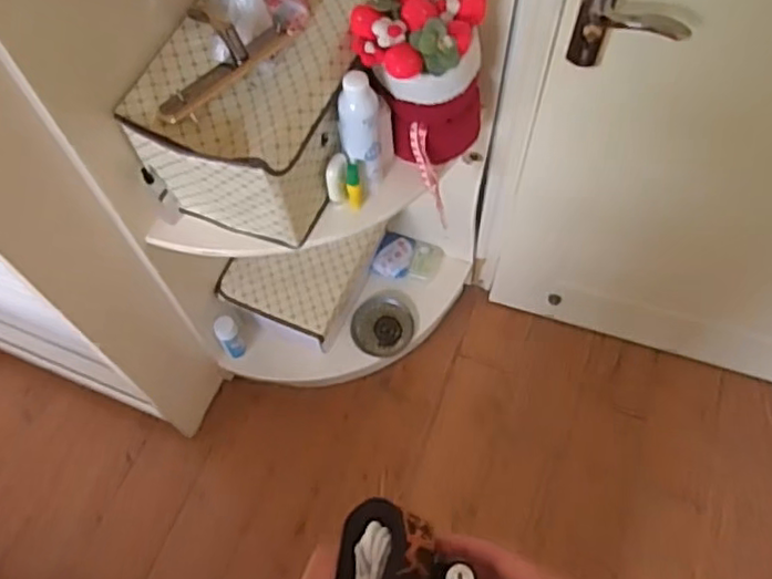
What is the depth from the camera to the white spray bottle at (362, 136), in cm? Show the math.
Edge pixels: (360, 69), (366, 187)
True span across the view ≈ 17.8 cm
Span in pixels = sqrt((366 - 360)^2 + (187 - 69)^2) = 118 px
Focal length ≈ 690 px
Distance from the camera = focal length * true span / span in pixels = 690 * 17.8 / 118 = 104.1 cm
